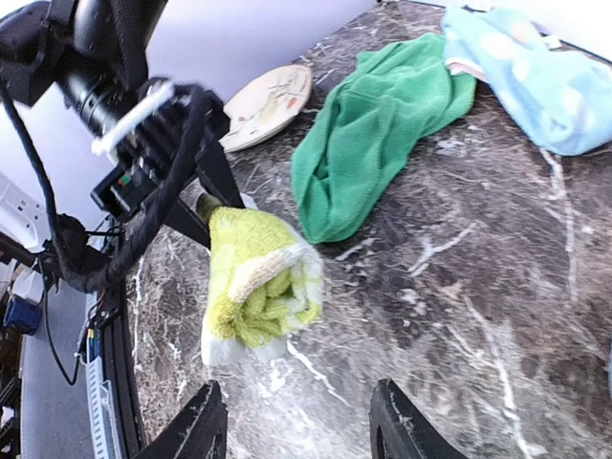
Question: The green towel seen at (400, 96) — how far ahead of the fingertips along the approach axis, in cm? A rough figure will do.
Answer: 30 cm

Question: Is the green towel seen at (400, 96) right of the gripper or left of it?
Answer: Right

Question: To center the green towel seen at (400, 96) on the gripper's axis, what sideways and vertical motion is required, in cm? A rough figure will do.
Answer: 11 cm to the right; 8 cm up

